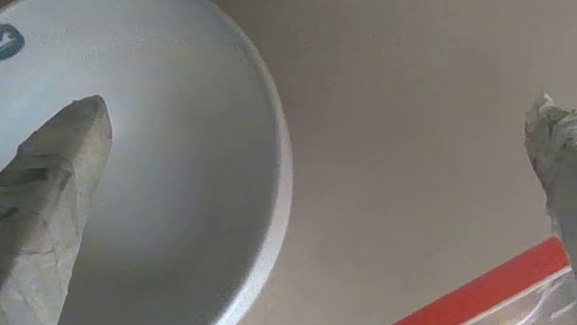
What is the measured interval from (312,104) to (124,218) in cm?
7.7

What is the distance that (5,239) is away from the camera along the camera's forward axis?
0.086 metres

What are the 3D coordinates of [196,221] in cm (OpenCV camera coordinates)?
(-2.9, 1.8, 18.2)

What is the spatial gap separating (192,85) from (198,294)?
63 mm

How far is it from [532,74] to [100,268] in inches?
6.24

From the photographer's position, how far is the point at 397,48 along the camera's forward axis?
209 millimetres

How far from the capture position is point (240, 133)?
0.567 feet

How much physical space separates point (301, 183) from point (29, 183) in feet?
0.379

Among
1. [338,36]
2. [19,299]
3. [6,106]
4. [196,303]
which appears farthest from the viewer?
[338,36]

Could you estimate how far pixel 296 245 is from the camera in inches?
7.78

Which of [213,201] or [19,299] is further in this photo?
[213,201]

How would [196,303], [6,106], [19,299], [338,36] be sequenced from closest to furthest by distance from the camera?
[19,299]
[196,303]
[6,106]
[338,36]

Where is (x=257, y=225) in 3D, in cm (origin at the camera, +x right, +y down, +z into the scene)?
(-0.9, 1.7, 15.8)

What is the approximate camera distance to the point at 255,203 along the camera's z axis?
0.538 ft

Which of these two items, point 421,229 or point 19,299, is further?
point 421,229

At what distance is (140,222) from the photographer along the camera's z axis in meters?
0.193

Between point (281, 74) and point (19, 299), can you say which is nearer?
point (19, 299)

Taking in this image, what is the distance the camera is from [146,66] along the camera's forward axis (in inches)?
7.07

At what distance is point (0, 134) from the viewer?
186 mm

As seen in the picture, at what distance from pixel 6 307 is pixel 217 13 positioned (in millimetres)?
101

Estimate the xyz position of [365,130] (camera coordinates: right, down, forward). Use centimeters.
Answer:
(2.7, -1.1, 20.4)

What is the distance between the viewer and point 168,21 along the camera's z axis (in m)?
0.168

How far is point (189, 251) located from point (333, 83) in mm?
80
